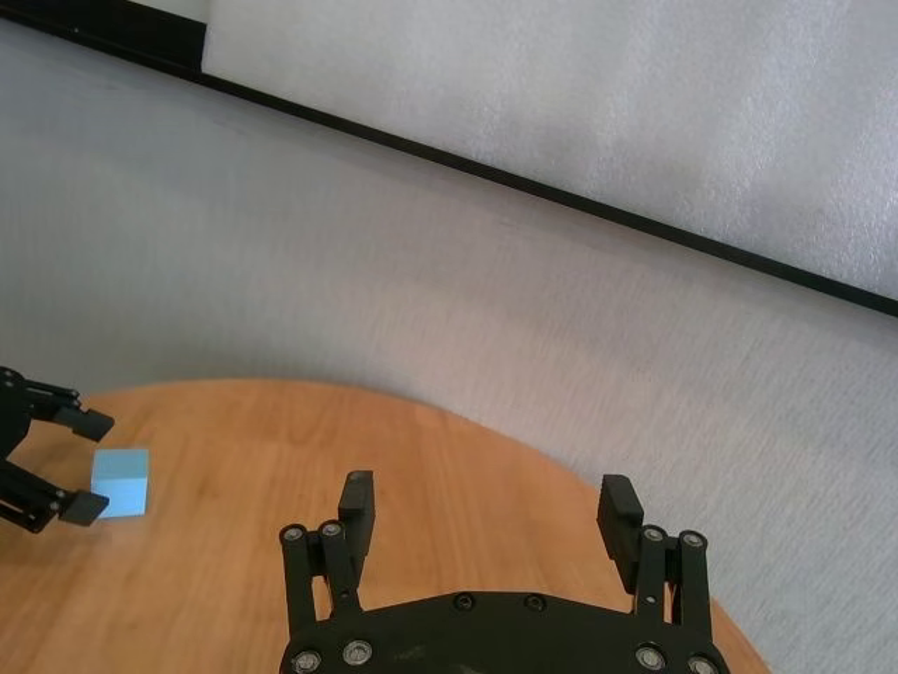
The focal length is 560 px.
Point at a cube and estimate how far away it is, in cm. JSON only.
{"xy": [119, 476], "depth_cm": 33.8}
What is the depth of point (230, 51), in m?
0.515
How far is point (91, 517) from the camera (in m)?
0.317
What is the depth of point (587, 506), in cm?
49.7
